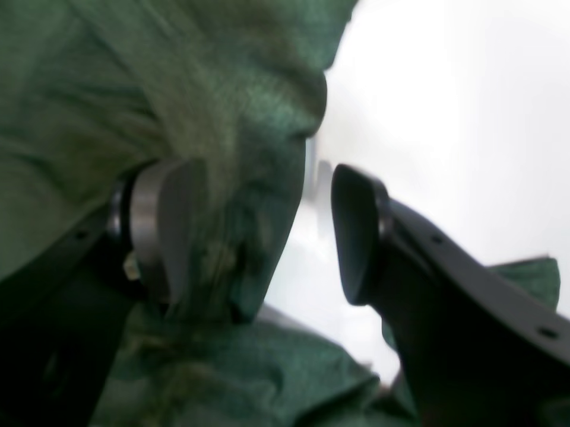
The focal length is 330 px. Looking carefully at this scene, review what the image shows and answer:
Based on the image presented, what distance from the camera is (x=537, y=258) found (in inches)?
8.44

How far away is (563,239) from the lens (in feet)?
0.698

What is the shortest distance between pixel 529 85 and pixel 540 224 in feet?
0.270

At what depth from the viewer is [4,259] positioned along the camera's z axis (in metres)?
0.134

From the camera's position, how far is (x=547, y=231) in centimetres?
20.9

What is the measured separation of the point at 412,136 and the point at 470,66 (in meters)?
0.042

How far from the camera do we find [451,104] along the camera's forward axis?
17.3 cm

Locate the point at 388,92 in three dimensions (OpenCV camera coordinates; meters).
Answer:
(0.051, -0.060, 0.166)

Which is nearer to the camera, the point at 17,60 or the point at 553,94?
the point at 17,60

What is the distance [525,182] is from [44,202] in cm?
24.7

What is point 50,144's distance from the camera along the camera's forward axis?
12.5 centimetres

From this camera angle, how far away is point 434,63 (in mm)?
165

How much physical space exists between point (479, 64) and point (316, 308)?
15.5 centimetres

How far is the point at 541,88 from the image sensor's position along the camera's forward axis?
0.585 ft

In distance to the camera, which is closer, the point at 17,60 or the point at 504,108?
the point at 17,60

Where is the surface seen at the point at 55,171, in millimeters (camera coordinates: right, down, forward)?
(-96, -18, 128)

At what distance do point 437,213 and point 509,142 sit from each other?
0.053m

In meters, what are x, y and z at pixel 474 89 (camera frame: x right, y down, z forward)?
(0.095, -0.063, 0.173)

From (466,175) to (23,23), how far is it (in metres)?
0.217

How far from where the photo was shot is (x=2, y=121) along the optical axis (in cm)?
12.0

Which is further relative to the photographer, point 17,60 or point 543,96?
point 543,96
